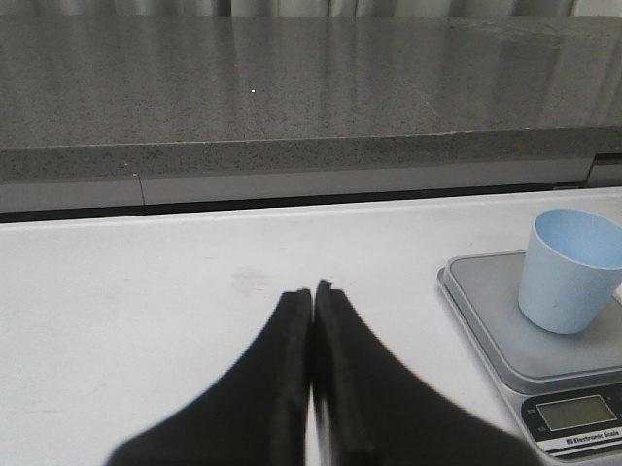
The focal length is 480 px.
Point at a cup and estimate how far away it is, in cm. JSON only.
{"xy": [570, 277], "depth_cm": 34.7}
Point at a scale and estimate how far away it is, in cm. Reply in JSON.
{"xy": [558, 382], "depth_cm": 36.2}
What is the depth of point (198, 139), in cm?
54.2
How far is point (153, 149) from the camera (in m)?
0.534
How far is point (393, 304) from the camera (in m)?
0.469
